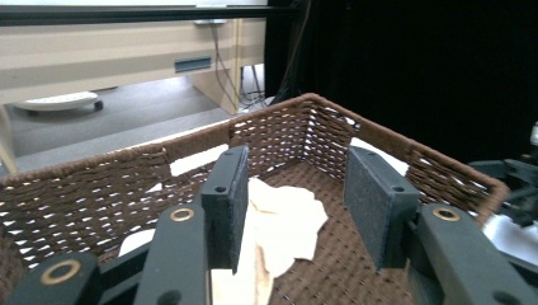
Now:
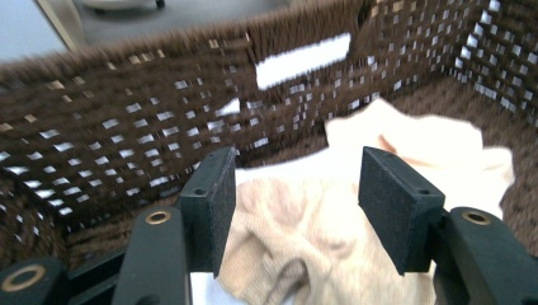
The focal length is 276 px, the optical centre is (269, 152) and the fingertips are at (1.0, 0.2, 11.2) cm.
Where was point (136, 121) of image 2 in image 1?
[97, 198]
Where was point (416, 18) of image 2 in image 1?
[266, 132]
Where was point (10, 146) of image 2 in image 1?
[19, 215]
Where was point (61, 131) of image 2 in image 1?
[51, 205]
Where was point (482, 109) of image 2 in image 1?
[320, 180]
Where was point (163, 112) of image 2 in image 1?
[113, 192]
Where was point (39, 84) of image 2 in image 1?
[48, 180]
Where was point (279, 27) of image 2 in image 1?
[182, 144]
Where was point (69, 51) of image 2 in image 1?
[67, 162]
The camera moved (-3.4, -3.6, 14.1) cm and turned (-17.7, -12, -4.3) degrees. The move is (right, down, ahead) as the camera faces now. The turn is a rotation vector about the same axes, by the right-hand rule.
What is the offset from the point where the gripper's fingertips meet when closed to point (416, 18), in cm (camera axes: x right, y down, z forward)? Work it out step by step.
In image 1: (266, 132)
Lens distortion: small
Without the rotation = (266, 132) rotated by (17.7, 12, 4.3) degrees = (332, 42)
Disparity in x = 332 - 416 = -84 px
Pixels from centre = 332 - 269 = 63 px
Depth = (focal length · move right - pixels from centre · move ahead) / disparity = (276 · (-3.4) - 63 · 14.1) / (-84) = (-938.4 - 888.3) / (-84) = -1826.7 / (-84) = 21.7 cm
Right of the camera ≈ 11.7 cm
Down from the camera ≈ -10.7 cm
From the fingertips = (right, down, depth) - fingertips = (11.7, -10.7, 21.7) - (1.0, 0.2, 11.2) = (10.7, -10.9, 10.5) cm
If I closed now, would that point be between the fingertips? no
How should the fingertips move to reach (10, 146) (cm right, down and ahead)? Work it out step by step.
In image 1: (19, 215)
Lens distortion: small
Without the rotation = (19, 215) rotated by (17.7, 12, 4.3) degrees = (110, 112)
Disparity in x = 110 - 10 = 100 px
Pixels from centre = 110 - 269 = -159 px
Depth = (focal length · move right - pixels from centre · move ahead) / disparity = (276 · (-3.4) - (-159) · 14.1) / 100 = (-938.4 - (-2241.9)) / 100 = 1303.5 / 100 = 13.0 cm
Right of the camera = (x - centre x) · depth / focal length = (10 - 269) · 13.0 / 276 = -12.2 cm
Down from the camera = (y - centre y) · depth / focal length = (146 - 152) · 13.0 / 276 = -0.3 cm
From the fingertips = (right, down, depth) - fingertips = (-12.2, -0.3, 13.0) - (1.0, 0.2, 11.2) = (-13.2, -0.5, 1.8) cm
If I closed now, would that point be between the fingertips? no
